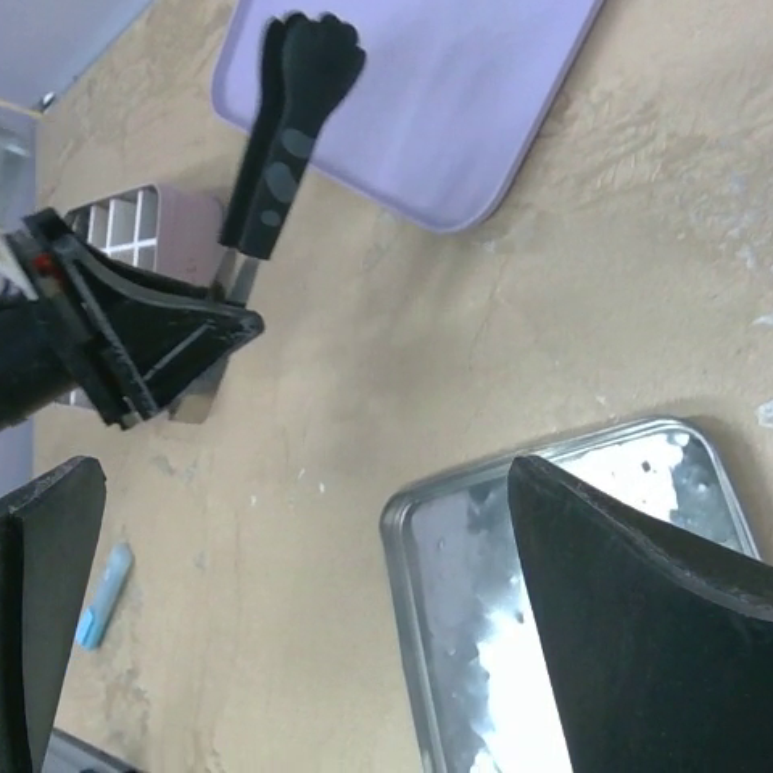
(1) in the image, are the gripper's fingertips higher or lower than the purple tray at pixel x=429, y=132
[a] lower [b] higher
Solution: a
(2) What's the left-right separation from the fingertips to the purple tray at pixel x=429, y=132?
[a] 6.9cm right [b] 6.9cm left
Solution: a
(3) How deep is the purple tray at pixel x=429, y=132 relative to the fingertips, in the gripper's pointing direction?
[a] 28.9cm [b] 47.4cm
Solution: a
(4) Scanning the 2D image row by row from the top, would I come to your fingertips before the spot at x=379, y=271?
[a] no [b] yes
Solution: a
